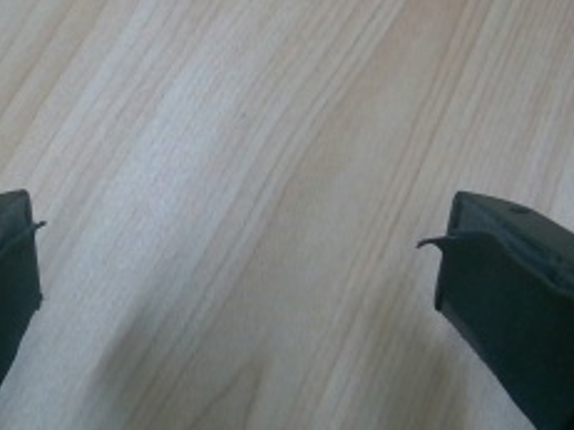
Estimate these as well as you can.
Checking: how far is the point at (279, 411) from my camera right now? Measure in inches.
4.2
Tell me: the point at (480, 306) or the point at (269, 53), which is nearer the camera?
point at (480, 306)
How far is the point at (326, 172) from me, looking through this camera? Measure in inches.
5.2
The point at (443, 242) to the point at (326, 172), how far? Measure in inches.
1.4
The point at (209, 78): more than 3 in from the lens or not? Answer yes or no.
yes
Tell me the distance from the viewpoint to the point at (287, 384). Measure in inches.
4.3
